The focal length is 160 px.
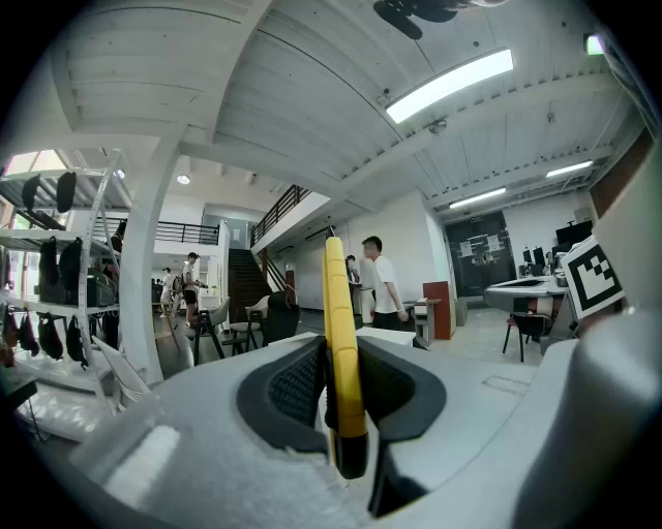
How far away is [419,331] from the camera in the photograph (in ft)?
7.507

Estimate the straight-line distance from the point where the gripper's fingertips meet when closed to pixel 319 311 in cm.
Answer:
507.8

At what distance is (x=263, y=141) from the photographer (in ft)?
5.023

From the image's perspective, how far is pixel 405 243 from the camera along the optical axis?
2.899 meters

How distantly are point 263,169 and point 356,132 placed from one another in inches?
48.99

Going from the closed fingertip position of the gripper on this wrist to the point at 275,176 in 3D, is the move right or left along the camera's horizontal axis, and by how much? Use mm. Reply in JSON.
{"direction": "left", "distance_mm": 784}

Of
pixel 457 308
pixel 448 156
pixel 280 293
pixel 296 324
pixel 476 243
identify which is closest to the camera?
pixel 296 324

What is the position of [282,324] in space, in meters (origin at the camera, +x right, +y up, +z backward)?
(-0.446, -0.580, -1.286)

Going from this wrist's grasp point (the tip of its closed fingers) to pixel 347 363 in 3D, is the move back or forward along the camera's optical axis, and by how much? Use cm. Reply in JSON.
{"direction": "back", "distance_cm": 2.7}

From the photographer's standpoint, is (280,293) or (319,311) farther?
(319,311)

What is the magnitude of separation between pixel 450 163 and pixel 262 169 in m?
2.870

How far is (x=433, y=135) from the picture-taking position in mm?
1356

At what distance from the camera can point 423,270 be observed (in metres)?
2.639

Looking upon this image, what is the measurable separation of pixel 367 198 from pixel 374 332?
107.96 inches

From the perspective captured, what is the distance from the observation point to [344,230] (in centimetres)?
411.0

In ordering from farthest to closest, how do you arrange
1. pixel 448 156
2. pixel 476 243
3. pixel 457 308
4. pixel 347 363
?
pixel 476 243 → pixel 457 308 → pixel 448 156 → pixel 347 363

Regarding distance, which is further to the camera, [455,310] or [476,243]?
[476,243]

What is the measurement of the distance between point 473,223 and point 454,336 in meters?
3.451

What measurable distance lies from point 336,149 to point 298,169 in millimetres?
592

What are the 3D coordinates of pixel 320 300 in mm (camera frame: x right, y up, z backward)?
(-400, -1239, -4662)

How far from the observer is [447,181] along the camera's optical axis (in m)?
2.437

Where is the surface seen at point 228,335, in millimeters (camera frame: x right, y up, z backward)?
(-2033, -1466, -2505)

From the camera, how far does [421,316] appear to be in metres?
2.246

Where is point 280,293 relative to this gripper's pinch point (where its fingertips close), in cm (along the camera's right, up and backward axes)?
(-48.3, -25.8, -124.5)

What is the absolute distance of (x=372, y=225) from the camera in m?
3.477

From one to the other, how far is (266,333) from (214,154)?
2029 mm

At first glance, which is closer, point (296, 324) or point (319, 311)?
point (296, 324)
